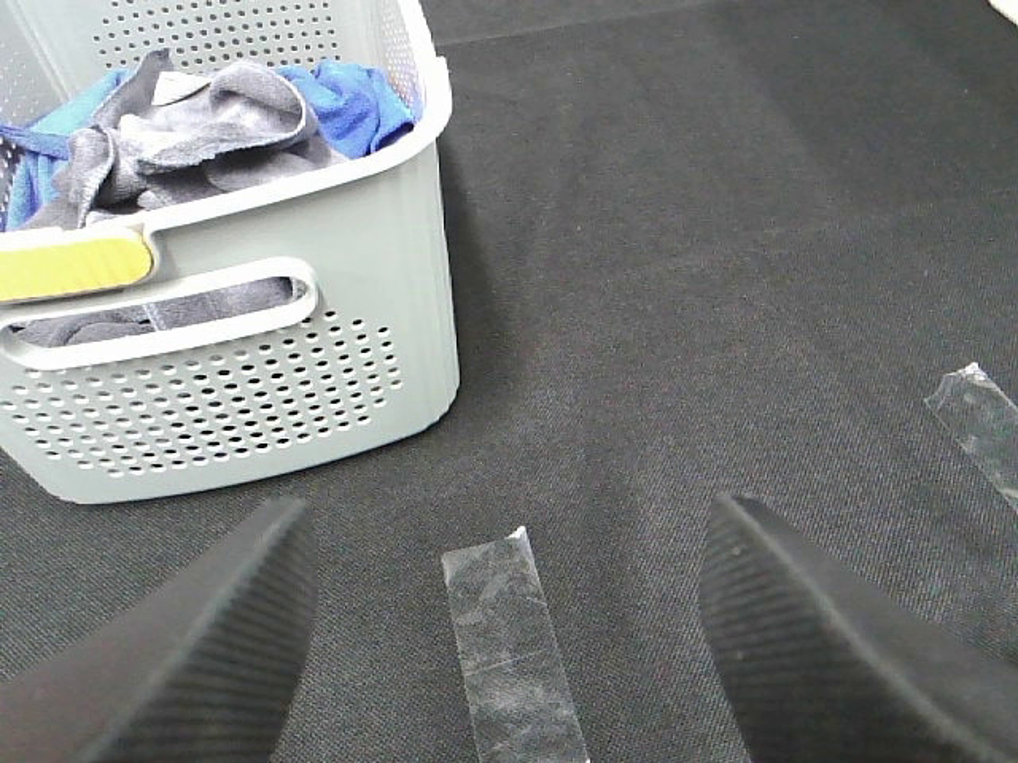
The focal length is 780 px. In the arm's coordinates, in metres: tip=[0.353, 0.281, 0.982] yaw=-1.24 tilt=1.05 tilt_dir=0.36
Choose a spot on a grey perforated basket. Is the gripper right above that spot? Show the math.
Grey perforated basket: at (373, 302)
Spot straight below the gripper: below the image
Gap right in the image ≈ -0.063 m
Gap up in the image ≈ 0.181 m
Image right, in the arm's axes = (cos(yaw), sin(yaw)) = (cos(-1.24), sin(-1.24)) = (0.325, -0.946)
Image up, in the arm's axes = (-sin(yaw), cos(yaw)) = (0.946, 0.325)
Move = gap right * image right + gap up * image up = -0.063 * (0.325, -0.946) + 0.181 * (0.946, 0.325) = (0.151, 0.118) m
New position = tip + move = (0.353, 0.281) + (0.151, 0.118) = (0.504, 0.399) m
Distance to move = sqrt(0.151^2 + 0.118^2) = 0.192 m
Lined up (within 0.02 m)? 0.192 >= 0.02, so no
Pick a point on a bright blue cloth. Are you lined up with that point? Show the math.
Bright blue cloth: at (363, 99)
Spot straight below the gripper: below the image
Gap right in the image ≈ -0.098 m
Gap up in the image ≈ 0.393 m
Image right, in the arm's axes = (cos(yaw), sin(yaw)) = (cos(-1.24), sin(-1.24)) = (0.325, -0.946)
Image up, in the arm's axes = (-sin(yaw), cos(yaw)) = (0.946, 0.325)
Move = gap right * image right + gap up * image up = -0.098 * (0.325, -0.946) + 0.393 * (0.946, 0.325) = (0.340, 0.220) m
New position = tip + move = (0.353, 0.281) + (0.340, 0.220) = (0.693, 0.501) m
Distance to move = sqrt(0.340^2 + 0.220^2) = 0.405 m
Lined up (within 0.02 m)? 0.405 >= 0.02, so no
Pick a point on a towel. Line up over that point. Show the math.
Towel: at (199, 118)
Spot straight below the gripper: below the image
Gap right in the image ≈ -0.187 m
Gap up in the image ≈ 0.351 m
Image right, in the arm's axes = (cos(yaw), sin(yaw)) = (cos(-1.24), sin(-1.24)) = (0.325, -0.946)
Image up, in the arm's axes = (-sin(yaw), cos(yaw)) = (0.946, 0.325)
Move = gap right * image right + gap up * image up = -0.187 * (0.325, -0.946) + 0.351 * (0.946, 0.325) = (0.271, 0.291) m
New position = tip + move = (0.353, 0.281) + (0.271, 0.291) = (0.624, 0.572) m
Distance to move = sqrt(0.271^2 + 0.291^2) = 0.398 m
Already lined up (within 0.02 m)? 0.398 >= 0.02, so no
